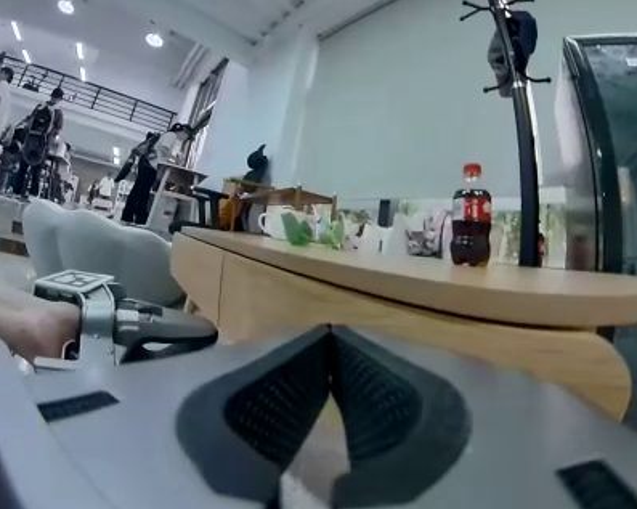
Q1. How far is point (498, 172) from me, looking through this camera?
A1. 93.4 centimetres

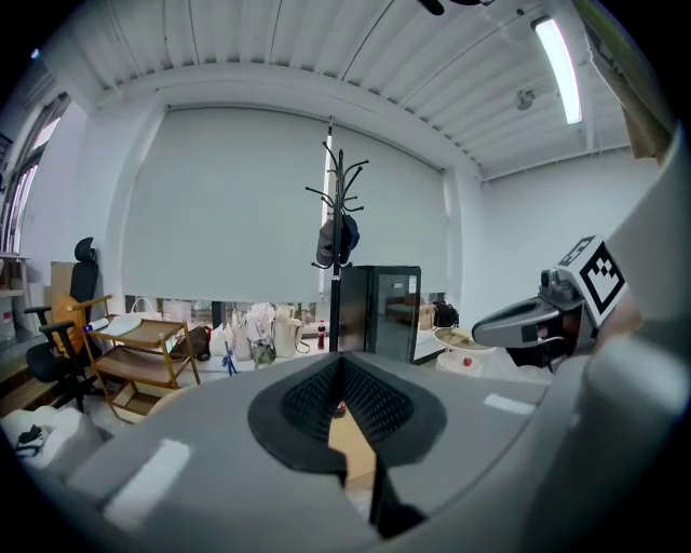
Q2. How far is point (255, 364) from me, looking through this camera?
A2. 91.3 centimetres

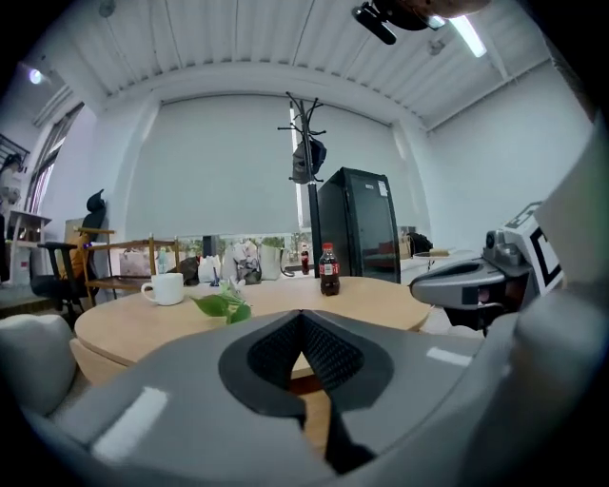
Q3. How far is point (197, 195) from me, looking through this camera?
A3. 108.9 centimetres

